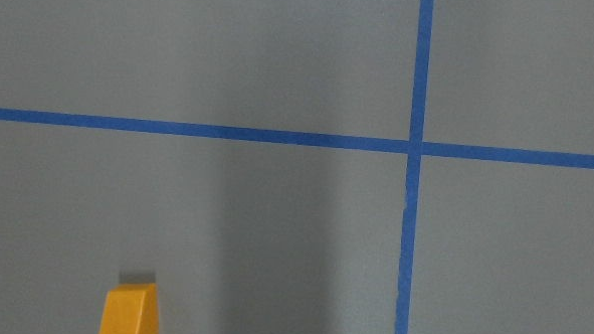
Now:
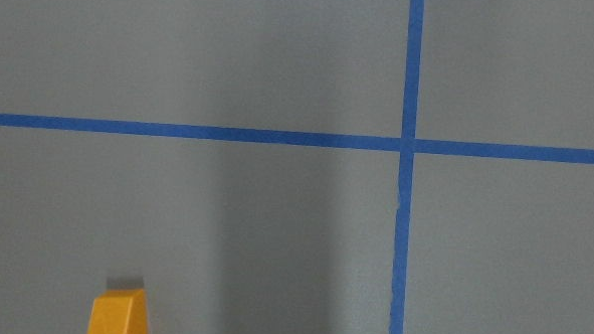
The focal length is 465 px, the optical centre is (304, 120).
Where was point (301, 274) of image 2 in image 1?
[309, 271]
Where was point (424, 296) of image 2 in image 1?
[429, 294]
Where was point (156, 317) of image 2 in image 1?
[167, 311]
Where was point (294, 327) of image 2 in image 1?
[302, 323]
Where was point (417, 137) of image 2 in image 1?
[424, 140]
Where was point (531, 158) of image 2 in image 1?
[533, 162]
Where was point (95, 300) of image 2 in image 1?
[109, 292]
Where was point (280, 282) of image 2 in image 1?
[289, 278]
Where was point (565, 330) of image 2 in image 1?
[564, 329]
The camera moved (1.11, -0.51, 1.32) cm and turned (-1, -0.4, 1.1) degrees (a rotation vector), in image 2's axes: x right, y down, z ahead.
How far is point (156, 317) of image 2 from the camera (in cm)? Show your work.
Match in image 1: (167, 311)
Lens distortion: small
Corrected for the turn = (167, 311) rotated by (1, 0.4, -1.1) degrees = (175, 304)
Parallax in x = 175 - 156 = 19 px
Pixels from centre = 175 - 304 = -129 px
Depth = (focal length * move right - pixels from centre * move ahead) / parallax = (465 * 1.11 - (-129) * 1.32) / 19 = (516.15 - (-170.28)) / 19 = 686.43 / 19 = 36.1 cm
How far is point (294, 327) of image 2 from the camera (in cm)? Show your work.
Match in image 1: (302, 323)
Lens distortion: small
Corrected for the turn = (302, 323) rotated by (1, 0.4, -1.1) degrees = (309, 313)
Parallax in x = 309 - 294 = 15 px
Pixels from centre = 309 - 304 = 5 px
Depth = (focal length * move right - pixels from centre * move ahead) / parallax = (465 * 1.11 - 5 * 1.32) / 15 = (516.15 - 6.6) / 15 = 509.55 / 15 = 34.0 cm
